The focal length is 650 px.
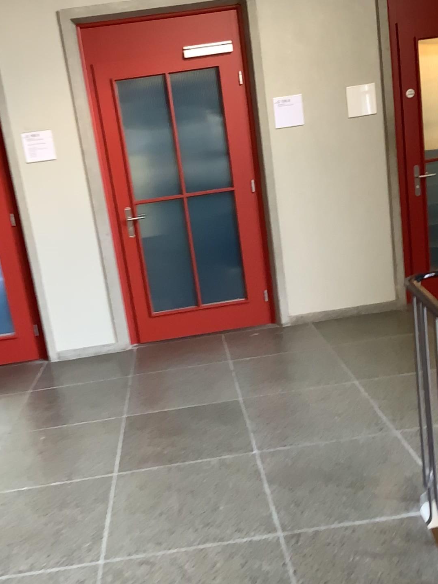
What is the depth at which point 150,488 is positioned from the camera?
295 cm

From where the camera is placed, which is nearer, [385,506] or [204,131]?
[385,506]

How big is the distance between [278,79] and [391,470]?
2984mm

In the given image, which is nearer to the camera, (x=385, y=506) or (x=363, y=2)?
(x=385, y=506)

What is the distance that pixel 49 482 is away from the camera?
313 cm

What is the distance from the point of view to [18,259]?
4.84 meters

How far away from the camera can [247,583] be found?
2254 mm

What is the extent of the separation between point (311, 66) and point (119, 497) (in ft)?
10.9

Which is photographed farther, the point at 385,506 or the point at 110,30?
the point at 110,30

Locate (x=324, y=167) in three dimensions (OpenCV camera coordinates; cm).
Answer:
(78, -93, 489)

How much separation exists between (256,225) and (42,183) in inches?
63.1

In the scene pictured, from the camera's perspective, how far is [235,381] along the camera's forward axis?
411 centimetres

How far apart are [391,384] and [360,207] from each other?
1.71 metres

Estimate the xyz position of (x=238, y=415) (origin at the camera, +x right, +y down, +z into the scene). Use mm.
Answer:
(109, 685, 3620)

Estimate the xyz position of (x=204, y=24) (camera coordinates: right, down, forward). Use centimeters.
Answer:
(-10, -191, 467)

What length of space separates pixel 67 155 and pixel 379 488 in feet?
10.5

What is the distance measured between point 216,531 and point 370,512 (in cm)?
61

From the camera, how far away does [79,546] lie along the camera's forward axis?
8.46 feet

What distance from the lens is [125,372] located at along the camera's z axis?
451cm

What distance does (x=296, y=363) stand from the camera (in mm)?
4314

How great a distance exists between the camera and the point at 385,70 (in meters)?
4.80
